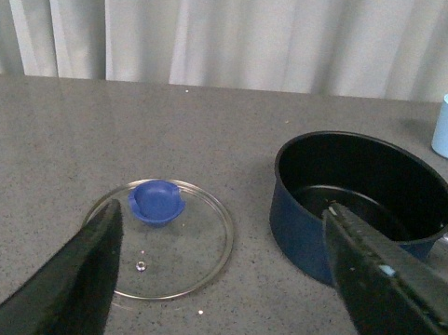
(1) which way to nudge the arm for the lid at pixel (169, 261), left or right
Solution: left
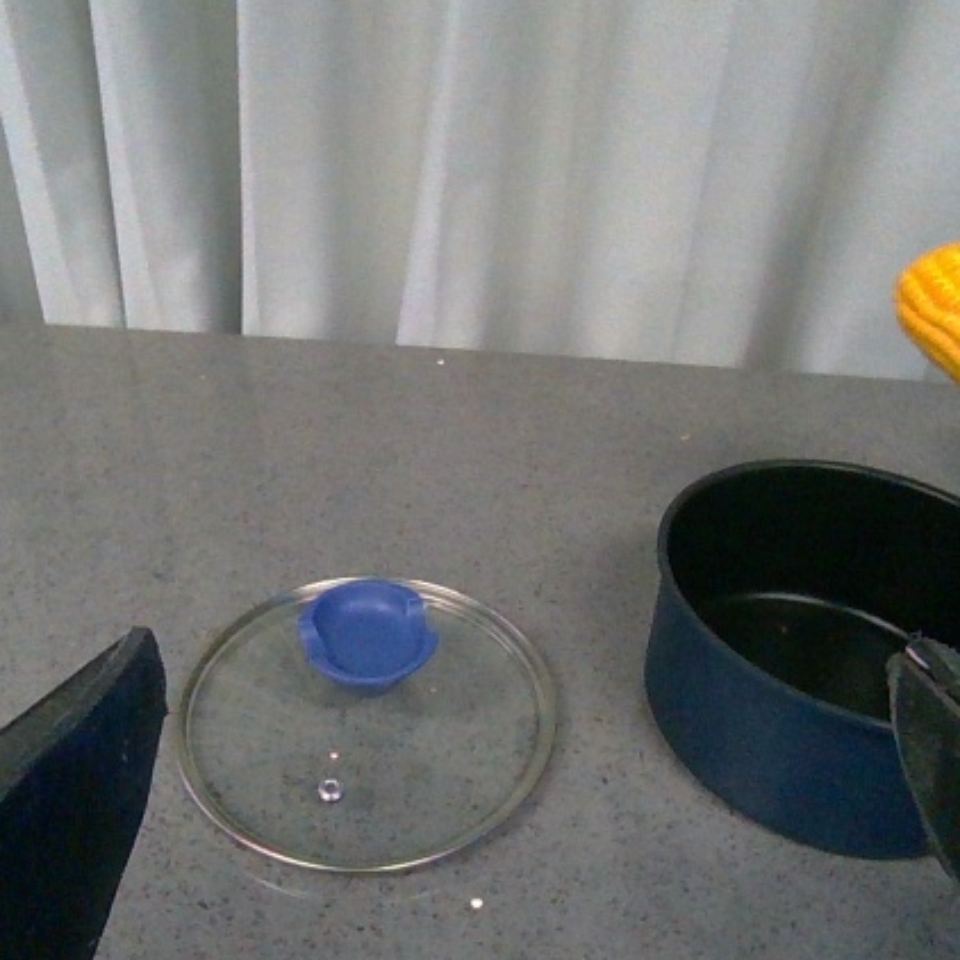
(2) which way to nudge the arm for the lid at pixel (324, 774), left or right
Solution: left
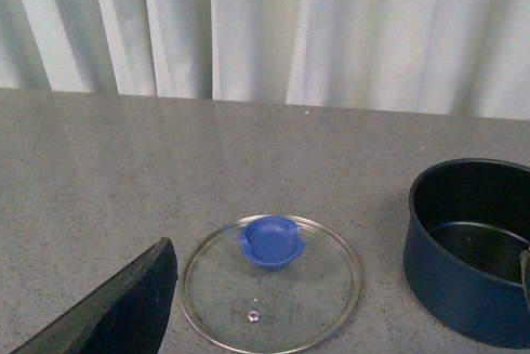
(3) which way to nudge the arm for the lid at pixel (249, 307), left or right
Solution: left
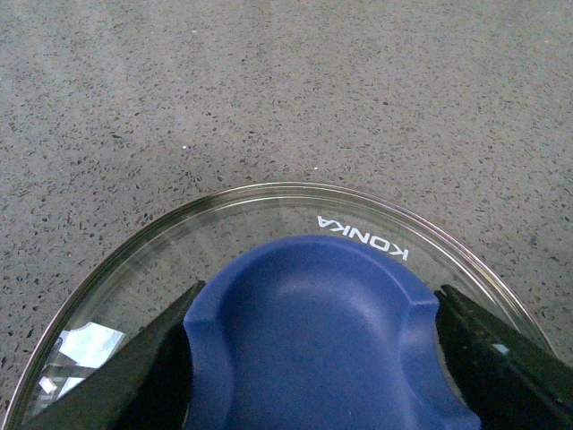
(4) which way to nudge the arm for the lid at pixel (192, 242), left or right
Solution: left
